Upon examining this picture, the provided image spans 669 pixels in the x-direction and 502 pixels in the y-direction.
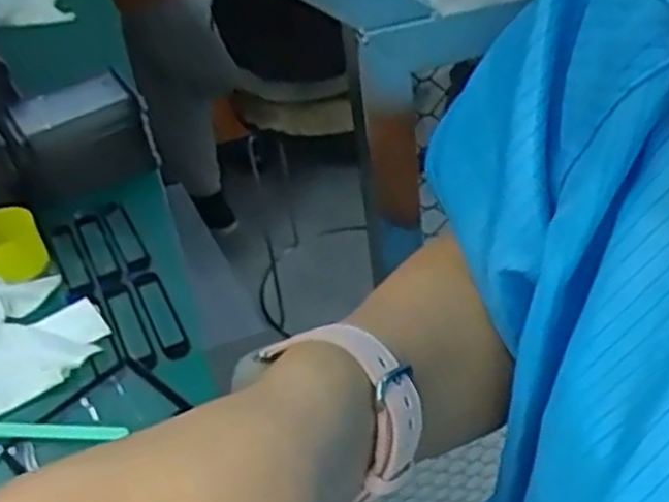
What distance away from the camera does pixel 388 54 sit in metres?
0.38

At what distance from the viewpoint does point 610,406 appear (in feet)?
0.71

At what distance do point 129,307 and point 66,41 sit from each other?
0.47m

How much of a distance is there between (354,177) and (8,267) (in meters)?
1.38

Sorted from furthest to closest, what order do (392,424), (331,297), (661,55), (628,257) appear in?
1. (331,297)
2. (392,424)
3. (628,257)
4. (661,55)

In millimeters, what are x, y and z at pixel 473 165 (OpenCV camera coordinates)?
(54, -33, 317)

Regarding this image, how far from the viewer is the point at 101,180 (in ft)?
1.97

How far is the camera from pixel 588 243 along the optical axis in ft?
0.77

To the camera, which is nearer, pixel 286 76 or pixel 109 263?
pixel 109 263

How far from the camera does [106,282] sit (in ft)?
1.74

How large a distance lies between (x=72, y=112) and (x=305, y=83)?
69.2 centimetres

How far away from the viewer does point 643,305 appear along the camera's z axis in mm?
214

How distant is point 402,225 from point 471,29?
0.478ft

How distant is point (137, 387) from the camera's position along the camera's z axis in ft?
1.51

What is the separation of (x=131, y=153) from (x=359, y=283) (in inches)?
42.76

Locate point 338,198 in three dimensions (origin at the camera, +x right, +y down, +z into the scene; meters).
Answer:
(0.010, -0.114, 1.833)

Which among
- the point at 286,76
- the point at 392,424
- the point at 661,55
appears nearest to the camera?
the point at 661,55

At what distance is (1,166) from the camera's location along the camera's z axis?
54.0 cm

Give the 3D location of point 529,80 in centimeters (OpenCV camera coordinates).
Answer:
(6.4, -5.6, 26.7)

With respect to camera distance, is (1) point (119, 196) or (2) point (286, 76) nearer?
(1) point (119, 196)

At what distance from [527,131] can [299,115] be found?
39.80 inches

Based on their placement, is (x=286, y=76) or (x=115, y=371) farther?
(x=286, y=76)

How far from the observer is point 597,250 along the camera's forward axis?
234 mm
